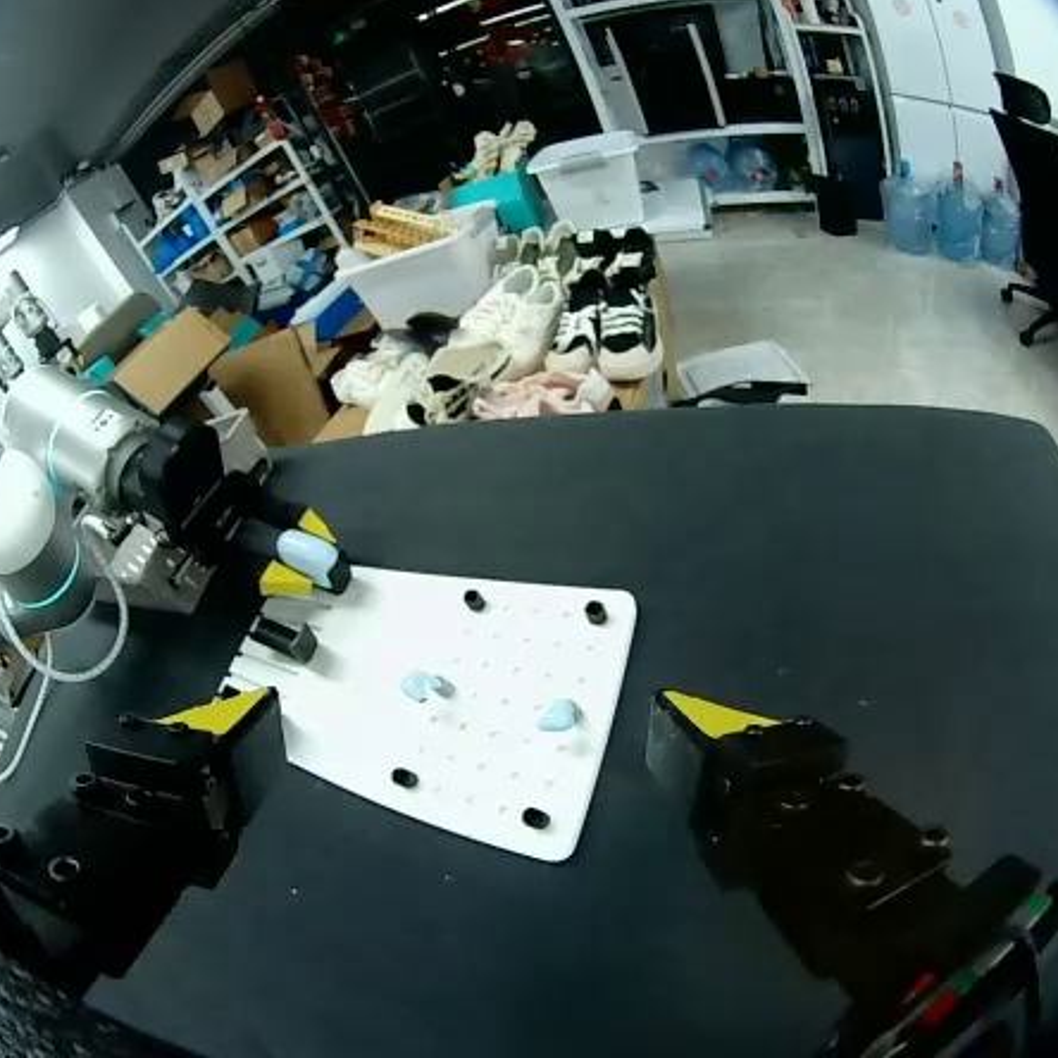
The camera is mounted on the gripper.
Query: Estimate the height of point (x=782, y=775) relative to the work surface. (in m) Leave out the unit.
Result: 0.184
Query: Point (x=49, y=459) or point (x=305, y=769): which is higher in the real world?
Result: point (x=49, y=459)
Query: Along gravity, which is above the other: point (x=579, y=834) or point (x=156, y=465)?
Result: point (x=156, y=465)
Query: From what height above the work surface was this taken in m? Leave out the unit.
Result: 0.267
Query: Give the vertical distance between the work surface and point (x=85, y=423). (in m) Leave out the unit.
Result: 0.211
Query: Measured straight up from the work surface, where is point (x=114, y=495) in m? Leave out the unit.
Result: 0.155
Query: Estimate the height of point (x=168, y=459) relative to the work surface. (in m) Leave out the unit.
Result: 0.161
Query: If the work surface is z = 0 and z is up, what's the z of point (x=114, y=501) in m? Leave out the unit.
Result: 0.151
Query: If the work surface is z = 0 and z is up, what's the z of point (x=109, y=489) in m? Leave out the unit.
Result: 0.161
